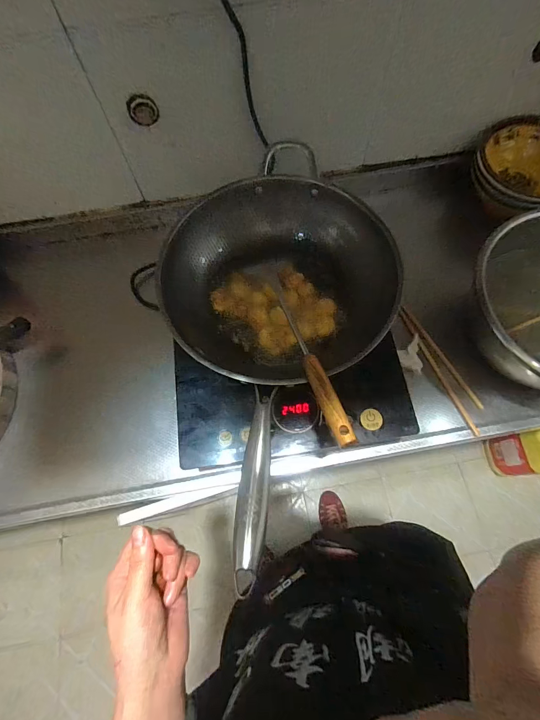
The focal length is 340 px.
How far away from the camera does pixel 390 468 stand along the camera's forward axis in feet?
4.196

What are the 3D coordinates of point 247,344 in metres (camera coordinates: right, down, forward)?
(-0.033, -0.023, 0.505)

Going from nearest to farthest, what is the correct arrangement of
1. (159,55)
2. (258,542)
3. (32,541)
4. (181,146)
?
1. (258,542)
2. (159,55)
3. (181,146)
4. (32,541)

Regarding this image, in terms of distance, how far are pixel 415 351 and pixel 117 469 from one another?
1.789 ft

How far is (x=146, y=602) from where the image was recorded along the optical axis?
0.259m

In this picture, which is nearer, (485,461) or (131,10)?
(131,10)

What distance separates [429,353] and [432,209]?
13.77 inches

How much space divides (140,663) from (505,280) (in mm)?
760

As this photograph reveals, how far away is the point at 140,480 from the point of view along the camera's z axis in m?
0.554

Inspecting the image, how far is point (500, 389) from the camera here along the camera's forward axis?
0.671m

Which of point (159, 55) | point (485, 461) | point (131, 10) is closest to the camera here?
point (131, 10)

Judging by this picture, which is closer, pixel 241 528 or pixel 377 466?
pixel 241 528

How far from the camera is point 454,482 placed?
121.8 centimetres

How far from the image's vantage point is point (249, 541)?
31.2 centimetres

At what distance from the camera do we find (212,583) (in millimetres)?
1120

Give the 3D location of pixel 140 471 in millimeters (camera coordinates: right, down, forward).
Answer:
(-210, 181, 558)

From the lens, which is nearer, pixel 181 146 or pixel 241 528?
pixel 241 528

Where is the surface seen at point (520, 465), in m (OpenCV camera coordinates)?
(0.803, 0.337, 1.103)

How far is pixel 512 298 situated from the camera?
649 millimetres

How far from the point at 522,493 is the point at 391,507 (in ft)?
1.598

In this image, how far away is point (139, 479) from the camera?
0.554 metres

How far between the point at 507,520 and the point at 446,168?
1.098 meters

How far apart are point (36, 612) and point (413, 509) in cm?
128.2
